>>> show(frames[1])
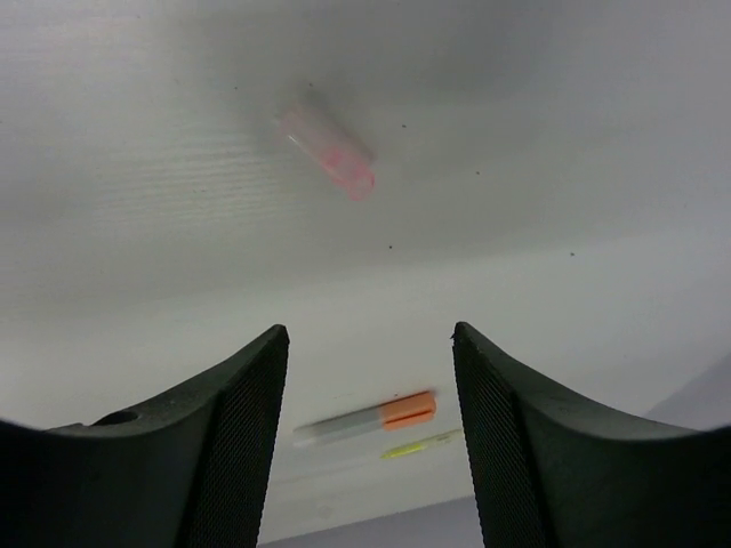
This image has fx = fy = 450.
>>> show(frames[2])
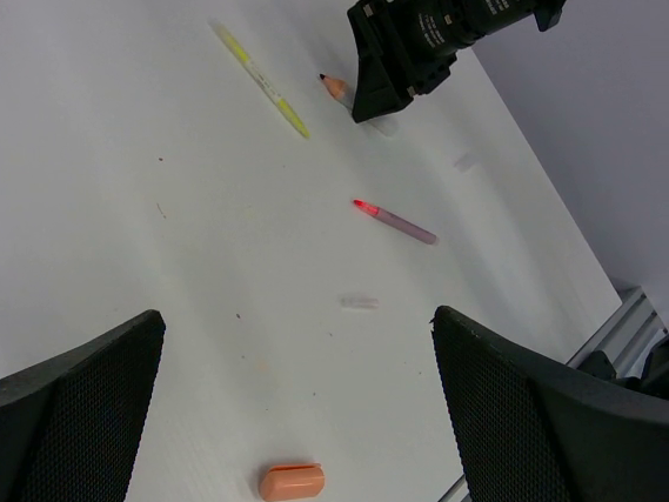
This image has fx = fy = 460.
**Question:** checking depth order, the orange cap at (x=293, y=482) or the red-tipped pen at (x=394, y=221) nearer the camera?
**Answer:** orange cap

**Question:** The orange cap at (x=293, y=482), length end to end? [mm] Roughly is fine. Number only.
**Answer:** 45

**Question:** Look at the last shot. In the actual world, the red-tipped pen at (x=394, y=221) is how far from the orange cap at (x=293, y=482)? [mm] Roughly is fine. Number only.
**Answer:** 264

